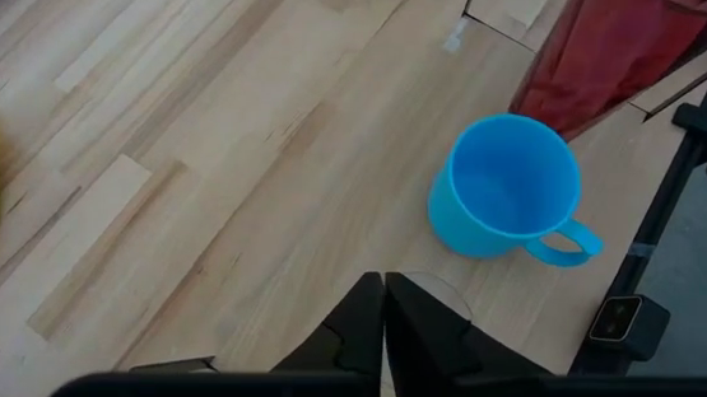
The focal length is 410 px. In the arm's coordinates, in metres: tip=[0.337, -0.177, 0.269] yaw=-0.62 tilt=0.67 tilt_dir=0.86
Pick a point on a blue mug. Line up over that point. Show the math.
Blue mug: at (505, 192)
Where the gripper would land: (335, 341)
Gap right in the picture ≈ 0.136 m
Gap up in the picture ≈ 0.116 m
Picture right, in the arm's axes = (cos(yaw), sin(yaw)) = (cos(-0.62), sin(-0.62)) = (0.814, -0.581)
Picture up, in the arm's axes = (-sin(yaw), cos(yaw)) = (0.581, 0.814)
Move = gap right × picture right + gap up × picture up = 0.136 × (0.814, -0.581) + 0.116 × (0.581, 0.814) = (0.178, 0.015) m
Target = tip + move = (0.337, -0.177) + (0.178, 0.015) = (0.515, -0.162) m
Length of the move = √(0.178² + 0.015²) = 0.179 m
Already lined up (within 0.02 m)? 0.179 ≥ 0.02, so no
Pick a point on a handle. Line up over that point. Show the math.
Handle: at (573, 229)
Where the gripper would land: (335, 341)
Gap right in the picture ≈ 0.153 m
Gap up in the picture ≈ 0.066 m
Picture right, in the arm's axes = (cos(yaw), sin(yaw)) = (cos(-0.62), sin(-0.62)) = (0.814, -0.581)
Picture up, in the arm's axes = (-sin(yaw), cos(yaw)) = (0.581, 0.814)
Move = gap right × picture right + gap up × picture up = 0.153 × (0.814, -0.581) + 0.066 × (0.581, 0.814) = (0.163, -0.035) m
Target = tip + move = (0.337, -0.177) + (0.163, -0.035) = (0.500, -0.212) m
Length of the move = √(0.163² + (-0.035)²) = 0.167 m
Already lined up (within 0.02 m)? 0.167 ≥ 0.02, so no
